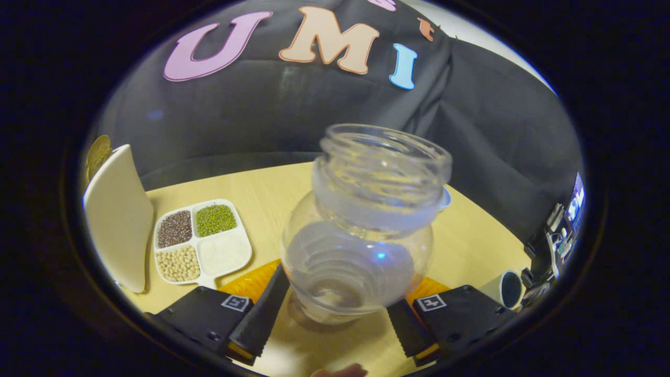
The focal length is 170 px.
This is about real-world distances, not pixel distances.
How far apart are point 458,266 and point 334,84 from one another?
0.660 metres

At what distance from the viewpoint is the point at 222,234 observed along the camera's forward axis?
0.657 ft

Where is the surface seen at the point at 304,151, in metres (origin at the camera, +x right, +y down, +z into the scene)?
(-0.115, -0.171, 0.557)

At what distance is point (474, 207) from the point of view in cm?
47.6

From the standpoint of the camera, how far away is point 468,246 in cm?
30.2

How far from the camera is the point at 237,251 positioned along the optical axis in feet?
0.623

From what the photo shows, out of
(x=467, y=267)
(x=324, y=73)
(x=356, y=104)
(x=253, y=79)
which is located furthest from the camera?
(x=356, y=104)

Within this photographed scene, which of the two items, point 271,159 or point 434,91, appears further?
point 434,91

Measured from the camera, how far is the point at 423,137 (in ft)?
2.951

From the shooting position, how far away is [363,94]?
0.526 metres

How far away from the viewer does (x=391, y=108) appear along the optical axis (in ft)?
2.100

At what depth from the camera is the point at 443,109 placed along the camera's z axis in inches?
31.93

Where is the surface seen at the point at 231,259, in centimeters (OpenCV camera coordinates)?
(-14.0, 9.7, 17.7)

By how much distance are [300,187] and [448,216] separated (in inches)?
15.42

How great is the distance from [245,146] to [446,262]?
1.973ft

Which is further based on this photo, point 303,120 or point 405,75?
point 405,75

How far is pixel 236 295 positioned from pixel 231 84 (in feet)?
1.659

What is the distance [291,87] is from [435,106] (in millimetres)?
885

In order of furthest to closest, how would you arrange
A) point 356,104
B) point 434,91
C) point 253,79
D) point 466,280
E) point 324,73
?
point 434,91, point 356,104, point 324,73, point 253,79, point 466,280

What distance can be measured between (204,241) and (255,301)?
0.588 feet

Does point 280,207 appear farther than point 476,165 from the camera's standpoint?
No

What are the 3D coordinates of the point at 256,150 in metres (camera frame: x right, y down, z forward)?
(-0.248, -0.156, 0.461)

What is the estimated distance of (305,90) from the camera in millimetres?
417
